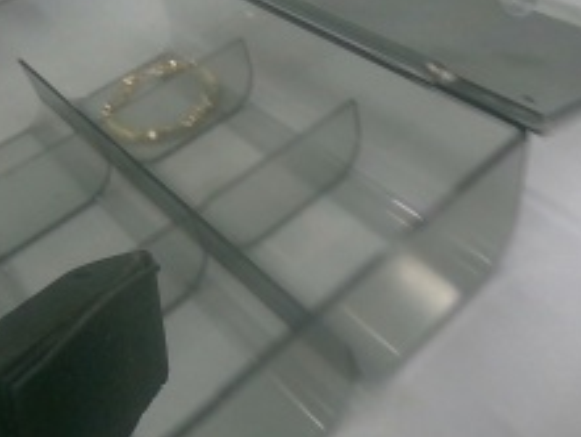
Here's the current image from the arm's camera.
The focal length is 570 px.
Which is farther away in this picture, pixel (124,398) or pixel (258,111)?
pixel (258,111)
From this vantage point, how far off is pixel (400,211), in m? Round it.
0.17 m
Find which of pixel (553,267) and pixel (245,19) lies farther from the camera.
pixel (245,19)
